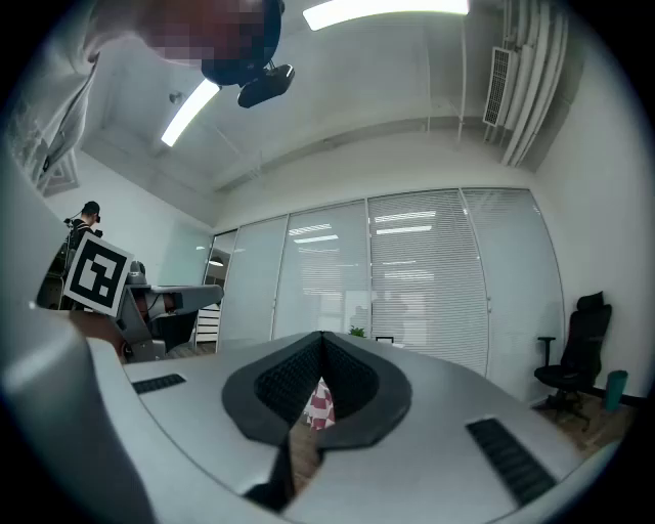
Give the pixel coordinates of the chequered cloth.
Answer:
(318,404)

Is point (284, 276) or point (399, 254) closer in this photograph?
point (399, 254)

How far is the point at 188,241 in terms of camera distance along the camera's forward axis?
250.9 cm

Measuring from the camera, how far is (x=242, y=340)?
179.6 centimetres

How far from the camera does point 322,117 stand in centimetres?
171.8

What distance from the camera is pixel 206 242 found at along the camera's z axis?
2807 mm

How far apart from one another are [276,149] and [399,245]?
2419 mm

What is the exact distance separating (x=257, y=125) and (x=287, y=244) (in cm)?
197.7

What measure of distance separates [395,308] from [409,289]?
0.725 feet

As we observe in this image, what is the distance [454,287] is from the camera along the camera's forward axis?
113.9 cm

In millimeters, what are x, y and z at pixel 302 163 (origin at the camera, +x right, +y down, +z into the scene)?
(-450, -1720, 2491)

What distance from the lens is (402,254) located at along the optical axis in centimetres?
142.0

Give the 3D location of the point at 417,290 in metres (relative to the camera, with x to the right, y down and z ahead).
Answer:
(0.810, 0.281, 1.273)

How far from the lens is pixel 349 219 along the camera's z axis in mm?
1770

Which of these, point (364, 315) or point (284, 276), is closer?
point (364, 315)

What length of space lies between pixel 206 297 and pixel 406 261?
5.004 ft

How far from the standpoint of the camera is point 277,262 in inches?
77.06

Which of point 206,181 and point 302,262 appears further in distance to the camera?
point 206,181
